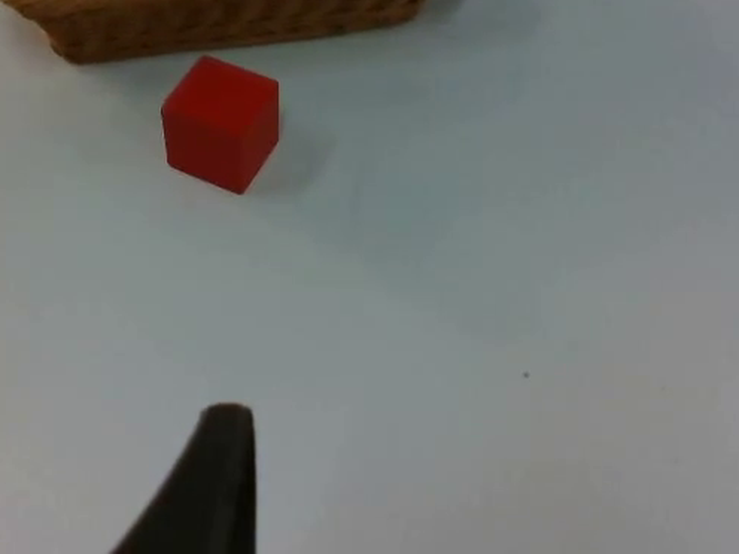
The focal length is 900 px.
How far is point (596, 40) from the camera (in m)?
0.59
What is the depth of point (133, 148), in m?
0.53
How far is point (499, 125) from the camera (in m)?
0.55
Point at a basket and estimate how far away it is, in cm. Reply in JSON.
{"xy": [224, 9], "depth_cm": 54.8}
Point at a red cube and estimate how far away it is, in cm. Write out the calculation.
Position in the image: (221, 122)
Edges: (197, 178), (242, 69)
Apparent size = sqrt((242 - 197)^2 + (178 - 69)^2) = 118 px
True size: about 6.6 cm
Distance from the camera = focal length * true size / apparent size = 900 * 6.6 / 118 = 50.3 cm
